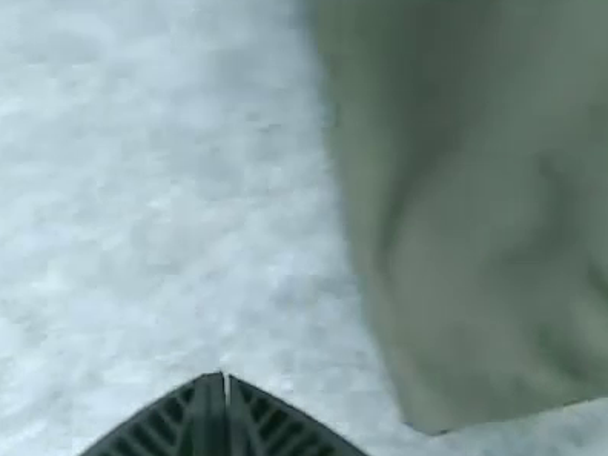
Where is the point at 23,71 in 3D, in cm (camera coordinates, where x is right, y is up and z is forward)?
(-8.4, 4.7, 20.8)

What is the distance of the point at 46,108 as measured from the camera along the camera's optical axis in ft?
0.690

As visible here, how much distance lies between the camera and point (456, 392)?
9.45 inches

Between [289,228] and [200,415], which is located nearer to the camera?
[200,415]

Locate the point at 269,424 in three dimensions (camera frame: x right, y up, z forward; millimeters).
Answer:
(-6, -33, 115)

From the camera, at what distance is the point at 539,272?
0.230 metres

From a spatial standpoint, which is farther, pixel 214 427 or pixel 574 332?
pixel 574 332

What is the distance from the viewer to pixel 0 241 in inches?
8.67

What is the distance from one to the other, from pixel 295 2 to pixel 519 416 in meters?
0.156

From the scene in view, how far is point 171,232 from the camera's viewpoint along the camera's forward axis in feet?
0.726

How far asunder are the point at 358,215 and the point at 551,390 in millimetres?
91

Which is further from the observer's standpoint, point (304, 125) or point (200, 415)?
point (304, 125)

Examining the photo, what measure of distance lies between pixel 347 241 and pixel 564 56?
8.2cm

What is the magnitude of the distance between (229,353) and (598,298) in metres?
0.122

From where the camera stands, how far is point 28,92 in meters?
0.209

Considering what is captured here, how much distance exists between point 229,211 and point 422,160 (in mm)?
61

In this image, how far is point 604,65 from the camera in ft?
0.695

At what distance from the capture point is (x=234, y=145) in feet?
0.704

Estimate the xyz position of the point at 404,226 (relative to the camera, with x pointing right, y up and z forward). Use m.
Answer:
(0.032, 0.000, 0.224)

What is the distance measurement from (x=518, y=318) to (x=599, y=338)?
2.8 centimetres

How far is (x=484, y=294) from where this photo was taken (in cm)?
23.1
